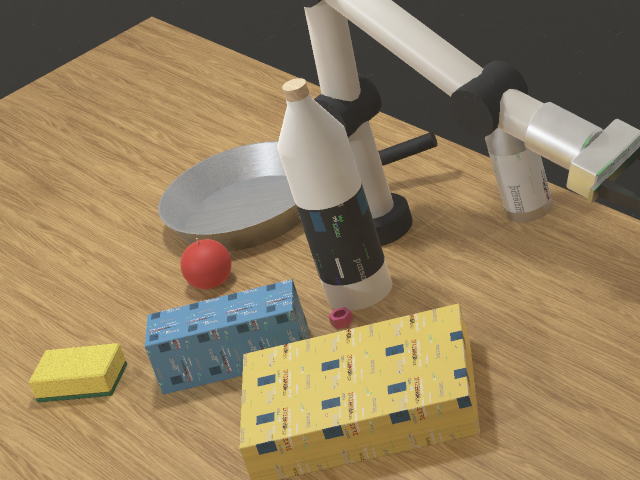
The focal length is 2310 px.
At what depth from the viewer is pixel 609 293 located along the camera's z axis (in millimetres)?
2834

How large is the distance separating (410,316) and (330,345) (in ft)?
0.339

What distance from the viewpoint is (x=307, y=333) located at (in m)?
2.931

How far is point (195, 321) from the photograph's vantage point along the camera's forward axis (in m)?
2.895

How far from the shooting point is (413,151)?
3153 millimetres

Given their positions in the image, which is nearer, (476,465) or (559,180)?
(476,465)

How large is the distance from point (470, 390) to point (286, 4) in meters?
2.909

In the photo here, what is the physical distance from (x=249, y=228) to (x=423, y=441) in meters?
0.569

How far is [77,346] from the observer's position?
3074mm

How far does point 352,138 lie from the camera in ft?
9.884

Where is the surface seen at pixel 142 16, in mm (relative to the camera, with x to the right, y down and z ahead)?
(-433, -545, 5644)

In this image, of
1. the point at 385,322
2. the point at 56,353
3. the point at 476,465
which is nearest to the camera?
the point at 476,465

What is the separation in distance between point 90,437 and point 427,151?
27.18 inches

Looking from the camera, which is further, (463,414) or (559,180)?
(559,180)

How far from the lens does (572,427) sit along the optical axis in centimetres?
262.4

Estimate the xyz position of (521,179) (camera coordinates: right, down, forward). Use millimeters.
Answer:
(261, -78, 2995)

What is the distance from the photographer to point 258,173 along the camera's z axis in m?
3.328
